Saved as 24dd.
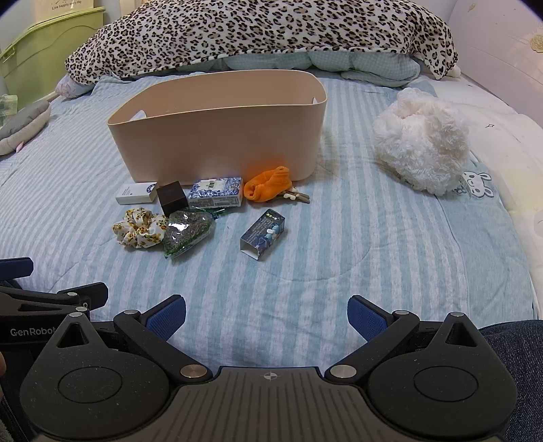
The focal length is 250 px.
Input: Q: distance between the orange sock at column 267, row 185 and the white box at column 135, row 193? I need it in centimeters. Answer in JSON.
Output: {"result_cm": 18}
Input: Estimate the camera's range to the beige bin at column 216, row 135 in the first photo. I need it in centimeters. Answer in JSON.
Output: {"result_cm": 27}
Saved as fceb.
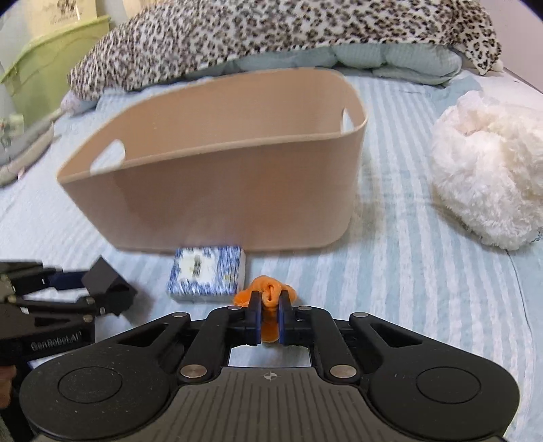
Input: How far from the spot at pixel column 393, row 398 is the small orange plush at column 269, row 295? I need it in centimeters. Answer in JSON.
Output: {"result_cm": 9}
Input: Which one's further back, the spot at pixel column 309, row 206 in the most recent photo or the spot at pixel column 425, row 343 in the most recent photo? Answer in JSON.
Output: {"result": "spot at pixel column 309, row 206 in the most recent photo"}
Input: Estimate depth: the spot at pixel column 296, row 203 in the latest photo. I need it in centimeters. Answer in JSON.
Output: {"result_cm": 17}
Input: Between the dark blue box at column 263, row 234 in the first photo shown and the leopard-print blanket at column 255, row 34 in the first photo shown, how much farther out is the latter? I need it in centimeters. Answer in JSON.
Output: {"result_cm": 35}
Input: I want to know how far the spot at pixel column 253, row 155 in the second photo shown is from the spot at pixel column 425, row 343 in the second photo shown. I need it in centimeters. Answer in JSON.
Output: {"result_cm": 13}
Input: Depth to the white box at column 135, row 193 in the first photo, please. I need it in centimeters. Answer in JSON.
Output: {"result_cm": 31}
